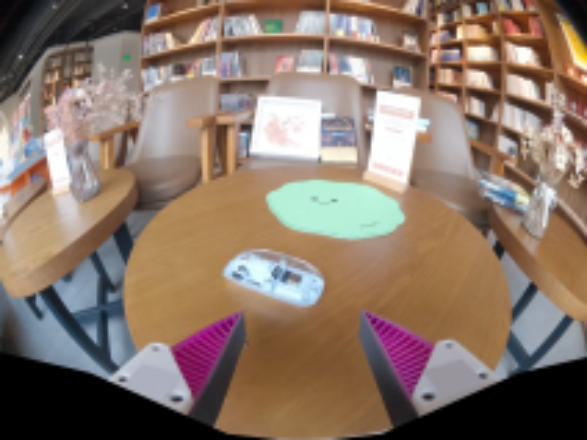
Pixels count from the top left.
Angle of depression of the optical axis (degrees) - 31°
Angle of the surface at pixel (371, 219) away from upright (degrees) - 88°
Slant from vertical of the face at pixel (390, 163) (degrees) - 0°
